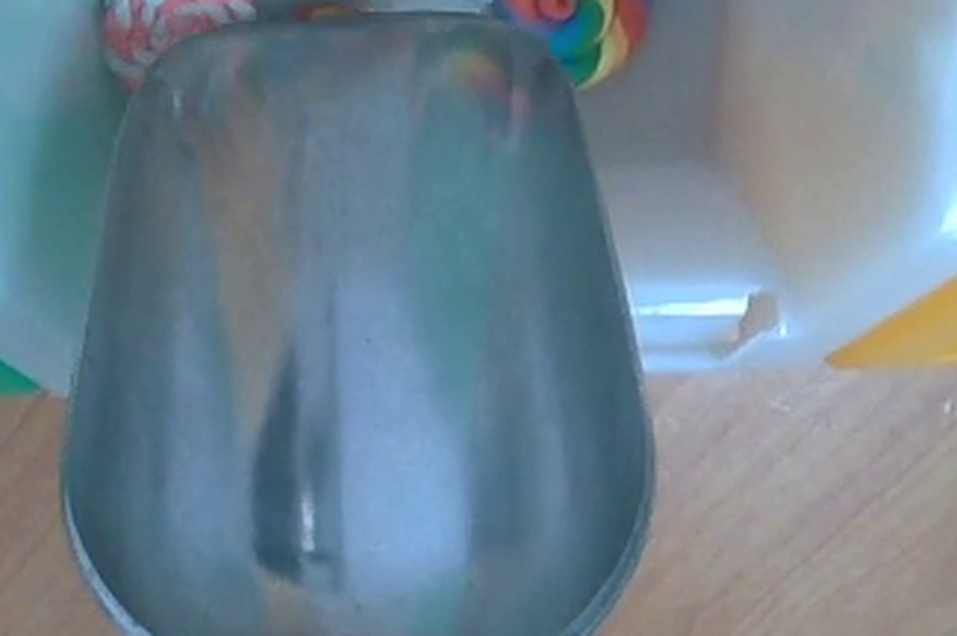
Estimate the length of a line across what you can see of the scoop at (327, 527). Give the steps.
Real span ≈ 5.9 cm
Endpoints: (72, 527), (643, 527)
Apparent span = 643 - 72 = 571 px
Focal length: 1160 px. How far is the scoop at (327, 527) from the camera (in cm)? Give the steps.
Distance = focal length × real span / apparent span = 1160 × 5.9 / 571 = 12.0 cm
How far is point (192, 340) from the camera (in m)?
0.126
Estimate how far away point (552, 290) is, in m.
0.127
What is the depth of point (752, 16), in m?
0.171
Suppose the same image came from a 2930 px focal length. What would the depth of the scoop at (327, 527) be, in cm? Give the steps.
Distance = focal length × real span / apparent span = 2930 × 5.9 / 571 = 30.3 cm
